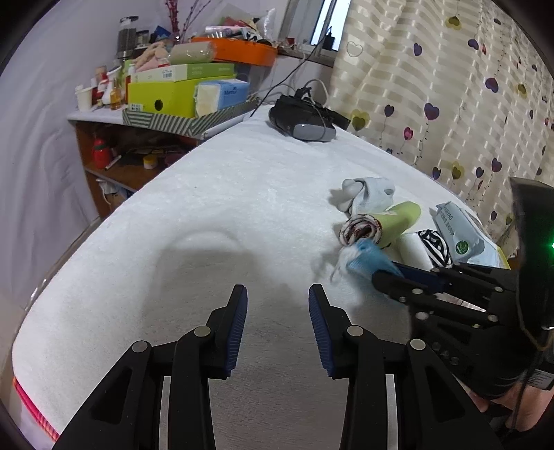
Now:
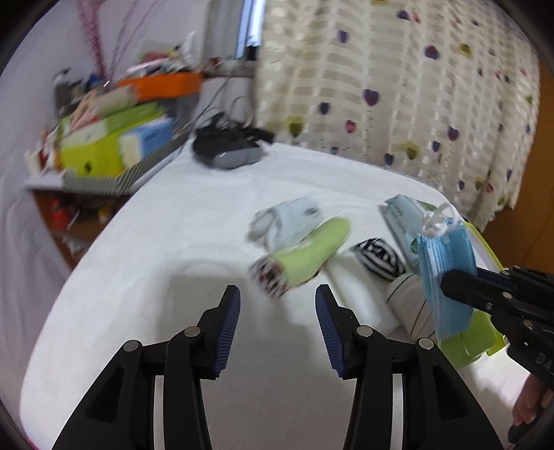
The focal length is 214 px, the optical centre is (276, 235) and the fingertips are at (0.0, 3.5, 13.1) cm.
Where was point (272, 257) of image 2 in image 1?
[368, 215]
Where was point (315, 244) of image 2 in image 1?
[400, 215]
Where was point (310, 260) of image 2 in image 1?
[395, 227]
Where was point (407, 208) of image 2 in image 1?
[457, 214]
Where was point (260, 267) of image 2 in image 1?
[354, 223]
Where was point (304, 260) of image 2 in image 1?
[393, 225]
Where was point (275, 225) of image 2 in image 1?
[362, 193]
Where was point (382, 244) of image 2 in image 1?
[439, 236]
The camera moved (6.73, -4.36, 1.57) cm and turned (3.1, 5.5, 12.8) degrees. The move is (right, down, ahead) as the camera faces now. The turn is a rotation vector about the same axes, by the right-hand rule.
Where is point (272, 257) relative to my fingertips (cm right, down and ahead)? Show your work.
Match in image 1: (368, 215)
Lens distortion: too large to triangulate
Depth by eye: about 17.7 cm
Right of the camera = (x - centre x) * depth / focal length = (272 - 276) * 17.7 / 214 = -0.3 cm
Down from the camera = (y - centre y) * depth / focal length = (257 - 235) * 17.7 / 214 = 1.8 cm
Offset = (right, down, depth) - fingertips = (-0.3, 1.8, 17.7) - (0.0, 3.5, 13.1) = (-0.3, -1.7, 4.6) cm
Would the fingertips close on that exact spot? no
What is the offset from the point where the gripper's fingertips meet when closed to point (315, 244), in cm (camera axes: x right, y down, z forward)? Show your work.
Match in image 1: (400, 215)
Lens distortion: too large to triangulate
Depth by eye: about 19.3 cm
Right of the camera = (x - centre x) * depth / focal length = (315 - 276) * 19.3 / 214 = 3.5 cm
Down from the camera = (y - centre y) * depth / focal length = (244 - 235) * 19.3 / 214 = 0.8 cm
Offset = (right, down, depth) - fingertips = (3.5, 0.8, 19.3) - (0.0, 3.5, 13.1) = (3.5, -2.7, 6.2) cm
Would the fingertips close on that exact spot? no
